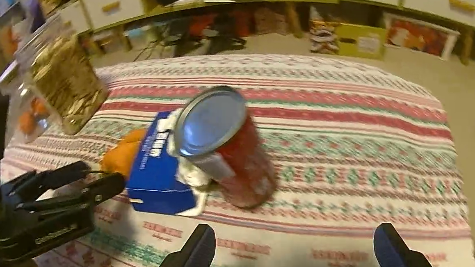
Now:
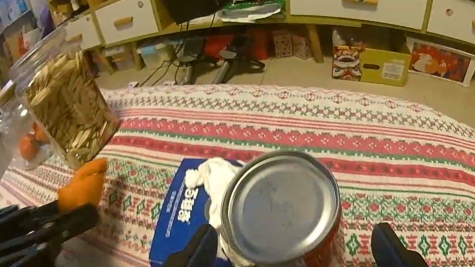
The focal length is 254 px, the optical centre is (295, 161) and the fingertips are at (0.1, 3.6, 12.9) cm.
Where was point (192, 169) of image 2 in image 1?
[163, 118]
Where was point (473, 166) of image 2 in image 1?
[414, 117]
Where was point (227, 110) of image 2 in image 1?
[197, 75]
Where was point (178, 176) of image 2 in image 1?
[153, 125]
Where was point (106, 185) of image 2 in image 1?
[96, 141]
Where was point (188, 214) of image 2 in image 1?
[159, 151]
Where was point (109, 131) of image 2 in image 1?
[99, 100]
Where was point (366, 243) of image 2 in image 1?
[299, 172]
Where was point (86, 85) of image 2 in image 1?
[81, 62]
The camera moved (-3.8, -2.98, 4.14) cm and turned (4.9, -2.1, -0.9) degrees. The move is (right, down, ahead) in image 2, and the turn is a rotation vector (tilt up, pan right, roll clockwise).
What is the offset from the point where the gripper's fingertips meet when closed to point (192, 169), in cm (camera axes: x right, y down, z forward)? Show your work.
In image 1: (163, 118)
Lens distortion: too large to triangulate
Depth by eye ~ 18.1 cm
Right of the camera ~ -7.8 cm
Down from the camera ~ 0.6 cm
Offset = (right, down, depth) - fingertips = (-7.8, 0.6, 18.1) - (0.1, 3.6, 12.9) = (-7.9, -3.0, 5.2) cm
Between the fingers? no
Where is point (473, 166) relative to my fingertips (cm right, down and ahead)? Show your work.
In image 1: (414, 117)
Lens distortion: too large to triangulate
Depth by eye ~ 20.7 cm
Right of the camera ~ 17.7 cm
Down from the camera ~ 0.5 cm
Offset = (right, down, depth) - fingertips = (17.7, 0.5, 20.7) - (0.1, 3.6, 12.9) = (17.6, -3.1, 7.8) cm
Between the fingers? no
